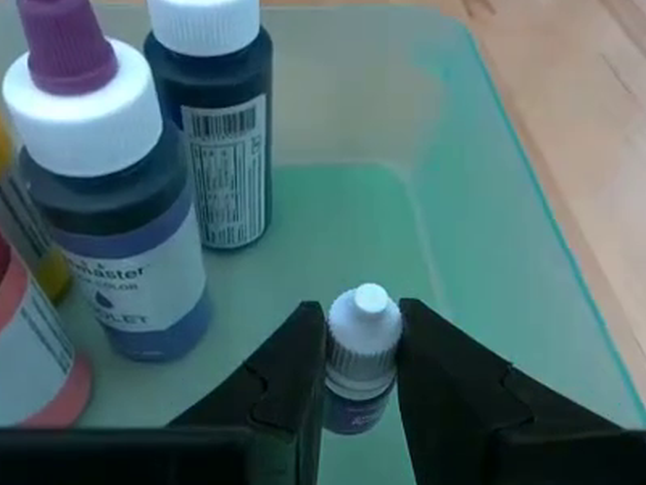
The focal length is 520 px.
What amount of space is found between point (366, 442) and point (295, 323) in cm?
8.3

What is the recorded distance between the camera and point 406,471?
15.3cm

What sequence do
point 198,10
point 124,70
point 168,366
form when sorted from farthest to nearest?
point 168,366 > point 198,10 > point 124,70

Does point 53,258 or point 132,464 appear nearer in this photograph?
point 132,464

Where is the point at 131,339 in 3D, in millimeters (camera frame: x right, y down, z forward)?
(-56, 28, 150)

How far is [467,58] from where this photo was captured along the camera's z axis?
172mm

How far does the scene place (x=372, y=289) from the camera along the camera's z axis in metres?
0.096

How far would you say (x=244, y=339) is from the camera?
0.174m

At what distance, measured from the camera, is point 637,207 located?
226 mm

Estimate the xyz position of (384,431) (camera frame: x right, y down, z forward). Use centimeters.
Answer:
(1.9, 5.8, 16.0)

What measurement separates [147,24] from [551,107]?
20.0 cm

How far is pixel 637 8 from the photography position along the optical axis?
33.7 cm

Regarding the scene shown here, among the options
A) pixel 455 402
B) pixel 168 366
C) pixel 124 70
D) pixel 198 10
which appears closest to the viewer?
pixel 455 402

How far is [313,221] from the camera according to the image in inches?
8.14

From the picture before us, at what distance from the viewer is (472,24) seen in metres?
0.307

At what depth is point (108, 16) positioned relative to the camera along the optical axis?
162 millimetres

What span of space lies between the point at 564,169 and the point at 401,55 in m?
0.101

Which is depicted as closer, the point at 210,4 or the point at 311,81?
the point at 210,4

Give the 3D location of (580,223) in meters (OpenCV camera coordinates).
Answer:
(0.107, -0.008, 0.217)

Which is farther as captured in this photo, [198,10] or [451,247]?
[451,247]

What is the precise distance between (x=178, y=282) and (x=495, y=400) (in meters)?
0.097

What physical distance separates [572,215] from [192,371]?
16.5cm
